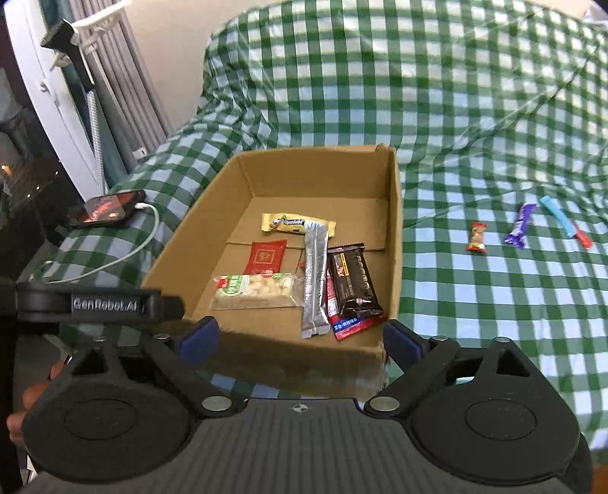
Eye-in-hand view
> Which has more distance from the camera: the point at x=86, y=279 or the point at x=393, y=162?
point at x=393, y=162
> 38 centimeters — is the point at x=393, y=72 closer than that to the camera? Return a boolean.
false
> Which one is more in the foreground, the point at x=235, y=43 or the point at x=350, y=182?
point at x=350, y=182
> In terms of distance to the camera, which is greater: the point at x=138, y=363 or the point at x=174, y=209?
point at x=174, y=209
> Estimate the distance that separates the point at x=235, y=43 and the point at x=393, y=72. Measure in centimeters.
38.8
